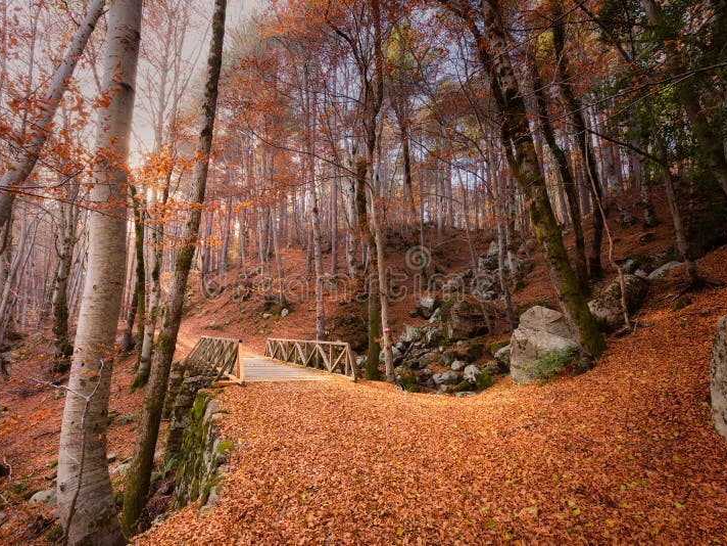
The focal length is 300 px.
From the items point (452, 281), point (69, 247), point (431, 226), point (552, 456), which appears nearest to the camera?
point (552, 456)

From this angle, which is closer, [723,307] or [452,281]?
[723,307]

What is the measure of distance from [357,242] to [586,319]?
16730 mm

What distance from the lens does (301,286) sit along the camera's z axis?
63.0ft

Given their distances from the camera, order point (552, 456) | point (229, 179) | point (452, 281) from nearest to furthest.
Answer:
1. point (552, 456)
2. point (452, 281)
3. point (229, 179)

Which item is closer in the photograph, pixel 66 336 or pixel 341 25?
pixel 341 25

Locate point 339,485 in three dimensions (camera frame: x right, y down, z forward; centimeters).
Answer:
(-28, 236, 336)

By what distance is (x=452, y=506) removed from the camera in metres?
3.01

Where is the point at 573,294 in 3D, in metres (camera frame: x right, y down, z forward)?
(4.07, 0.43, 6.07)

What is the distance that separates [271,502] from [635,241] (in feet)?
56.0

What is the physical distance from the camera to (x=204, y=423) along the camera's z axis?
5.05 meters

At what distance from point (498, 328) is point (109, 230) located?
40.6 feet

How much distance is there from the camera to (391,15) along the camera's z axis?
29.5ft

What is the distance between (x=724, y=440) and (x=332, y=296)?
15685mm

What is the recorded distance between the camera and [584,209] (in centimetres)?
2390

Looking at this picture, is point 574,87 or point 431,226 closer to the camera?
point 574,87

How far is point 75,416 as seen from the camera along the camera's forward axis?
326 centimetres

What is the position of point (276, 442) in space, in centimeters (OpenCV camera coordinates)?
(-126, 241, 428)

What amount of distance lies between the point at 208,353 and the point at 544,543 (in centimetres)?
984

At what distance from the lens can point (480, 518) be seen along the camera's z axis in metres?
2.85

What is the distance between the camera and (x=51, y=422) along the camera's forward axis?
920 cm

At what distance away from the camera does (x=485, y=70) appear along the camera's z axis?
9.59 metres

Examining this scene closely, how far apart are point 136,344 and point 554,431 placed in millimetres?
17379
